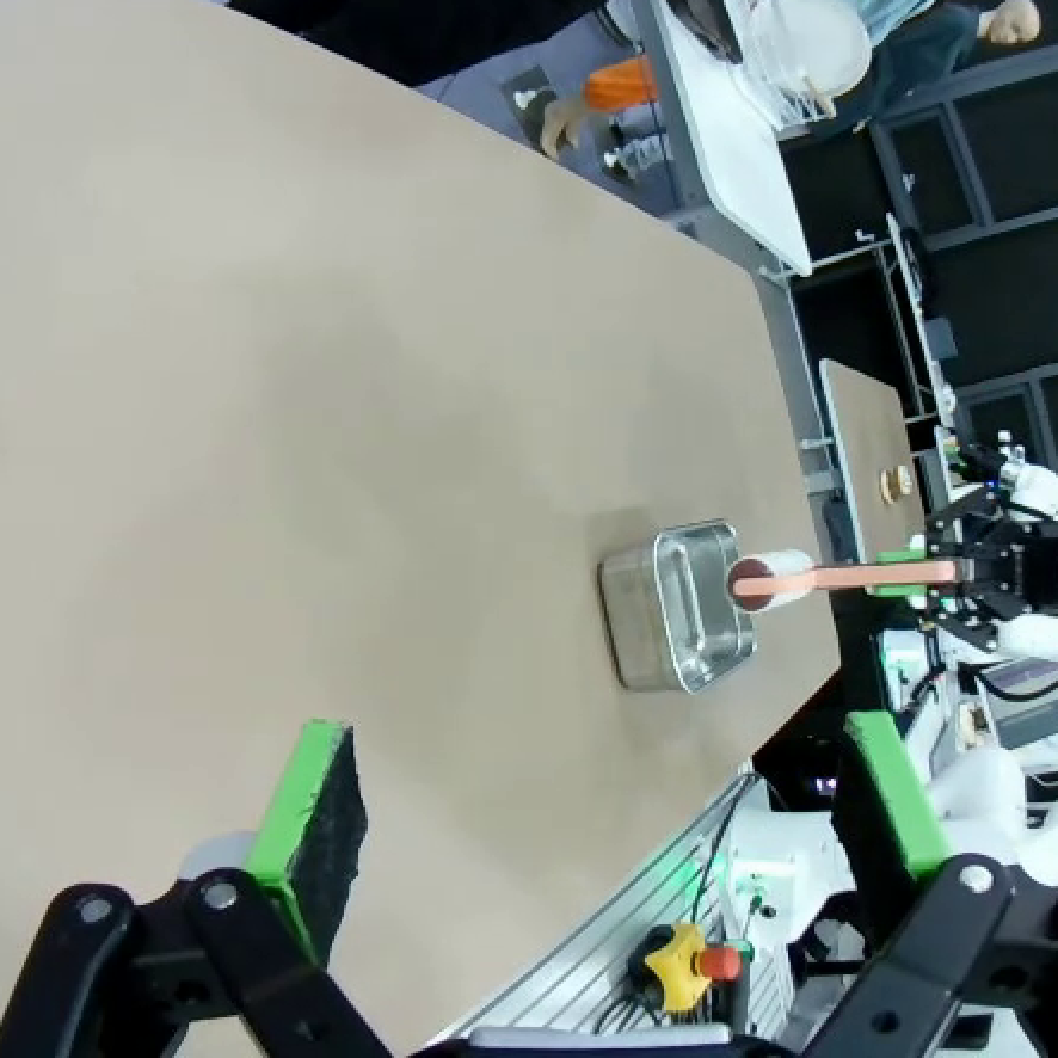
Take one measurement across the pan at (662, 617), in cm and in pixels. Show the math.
True size: about 12.5 cm
Edges: (661, 532), (691, 692)
Apparent size = sqrt((691 - 661)^2 + (692 - 532)^2) = 163 px
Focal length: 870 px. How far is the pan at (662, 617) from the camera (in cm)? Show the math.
Depth = focal length * true size / apparent size = 870 * 12.5 / 163 = 66.7 cm
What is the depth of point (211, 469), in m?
0.374
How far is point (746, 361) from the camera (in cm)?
109.9
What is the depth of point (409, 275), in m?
0.532
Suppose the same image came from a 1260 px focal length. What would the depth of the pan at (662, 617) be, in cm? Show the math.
Depth = focal length * true size / apparent size = 1260 * 12.5 / 163 = 96.6 cm
